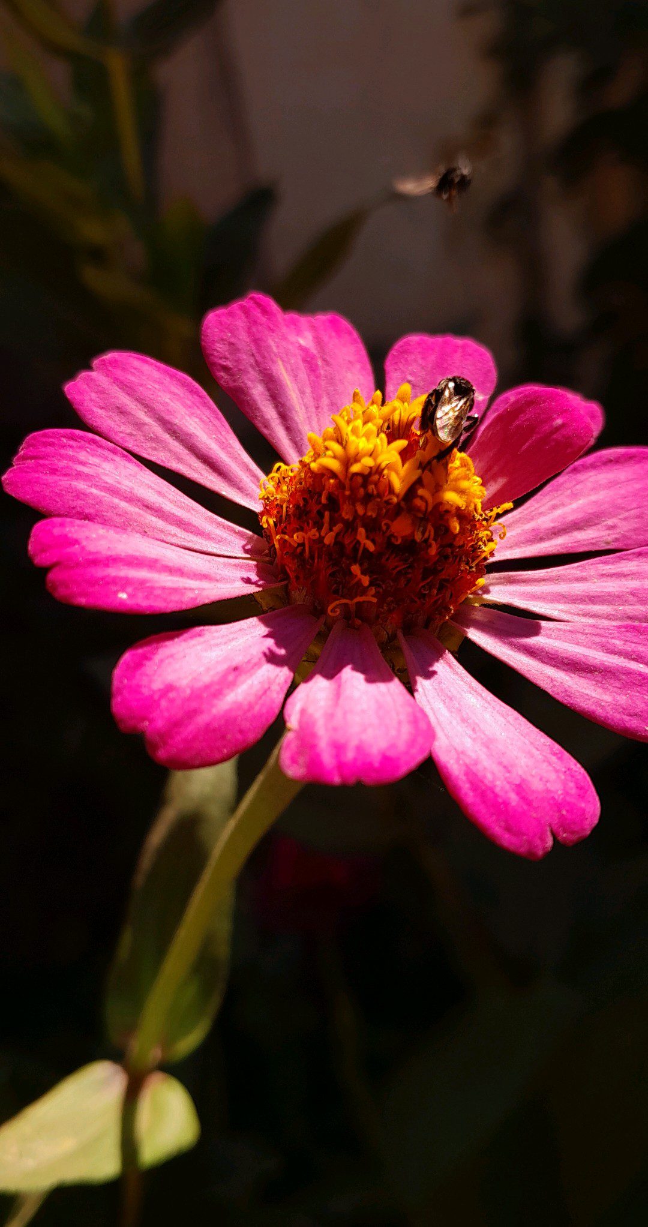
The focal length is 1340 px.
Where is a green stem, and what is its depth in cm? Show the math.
Location: (205, 902)
Edge pixels: (129, 1069), (279, 743)
Apparent span = sqrt((279 - 129)**2 + (1069 - 743)**2) = 359 px
Physical span ~ 3.3 cm
Depth = focal length * physical span / apparent span = 1340 * 3.3 / 359 = 12.3 cm
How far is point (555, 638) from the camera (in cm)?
12.9
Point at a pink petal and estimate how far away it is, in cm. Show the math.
Location: (135, 569)
Edge pixels: (30, 555), (275, 584)
Apparent span = sqrt((275 - 30)**2 + (584 - 555)**2) = 247 px
Physical span ~ 2.0 cm
Depth = focal length * physical span / apparent span = 1340 * 2.0 / 247 = 10.9 cm
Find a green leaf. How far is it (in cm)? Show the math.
Location: (167, 907)
Edge pixels: (162, 1059), (201, 770)
Apparent span = sqrt((201 - 162)**2 + (1059 - 770)**2) = 292 px
Physical span ~ 3.1 cm
Depth = focal length * physical span / apparent span = 1340 * 3.1 / 292 = 14.2 cm
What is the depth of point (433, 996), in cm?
19.6
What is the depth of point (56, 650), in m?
0.194
